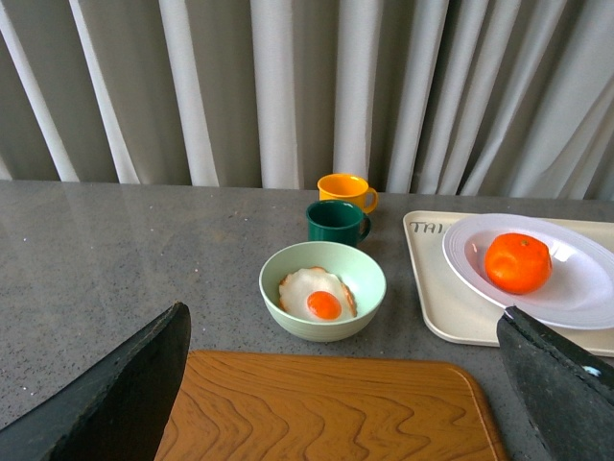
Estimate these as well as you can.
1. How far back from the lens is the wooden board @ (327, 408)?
31 centimetres
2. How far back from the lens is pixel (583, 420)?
7 centimetres
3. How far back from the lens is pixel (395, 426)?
30 centimetres
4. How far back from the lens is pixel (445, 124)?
59 centimetres
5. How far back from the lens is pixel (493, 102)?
59 centimetres
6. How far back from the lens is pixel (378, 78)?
59 centimetres
